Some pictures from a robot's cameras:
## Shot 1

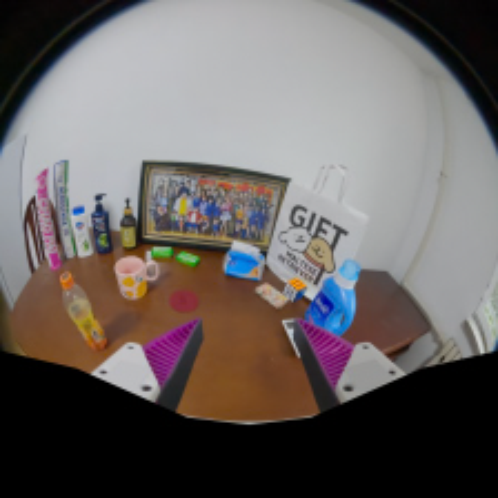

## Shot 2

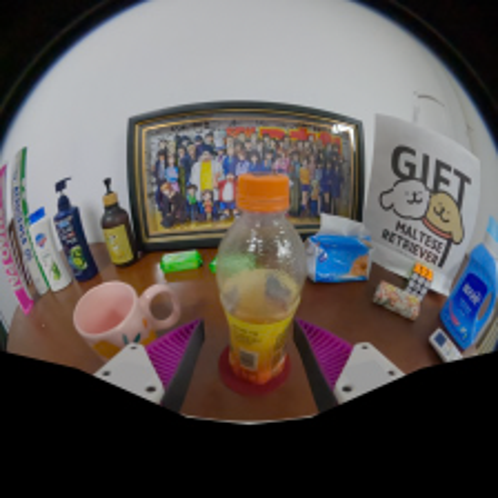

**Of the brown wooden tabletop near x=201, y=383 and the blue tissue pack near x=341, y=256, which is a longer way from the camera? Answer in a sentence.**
Between the blue tissue pack near x=341, y=256 and the brown wooden tabletop near x=201, y=383, the one that lies farther from the camera is the blue tissue pack.

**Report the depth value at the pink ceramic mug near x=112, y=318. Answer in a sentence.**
Measured from the camera, the pink ceramic mug near x=112, y=318 is 8.4in away.

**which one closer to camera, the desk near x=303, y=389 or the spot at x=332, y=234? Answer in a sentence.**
Of the desk near x=303, y=389 and the spot at x=332, y=234, the lower depth value goes to the desk near x=303, y=389.

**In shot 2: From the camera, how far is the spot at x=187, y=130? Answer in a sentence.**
Along the camera's viewing axis, the spot at x=187, y=130 is 14.9in out.

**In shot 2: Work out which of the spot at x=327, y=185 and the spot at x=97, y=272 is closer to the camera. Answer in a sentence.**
Looking at the spot at x=327, y=185 and the spot at x=97, y=272, what sits nearer the lens is the spot at x=97, y=272.

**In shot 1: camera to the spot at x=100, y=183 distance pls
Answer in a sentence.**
The camera sees the spot at x=100, y=183 at a depth of 26.6in.

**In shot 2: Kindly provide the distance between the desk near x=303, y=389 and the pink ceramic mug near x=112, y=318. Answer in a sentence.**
The actual distance between the desk near x=303, y=389 and the pink ceramic mug near x=112, y=318 is close to 10.7in.

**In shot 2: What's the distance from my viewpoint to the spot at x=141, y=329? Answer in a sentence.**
The camera sees the spot at x=141, y=329 at a depth of 6.9in.

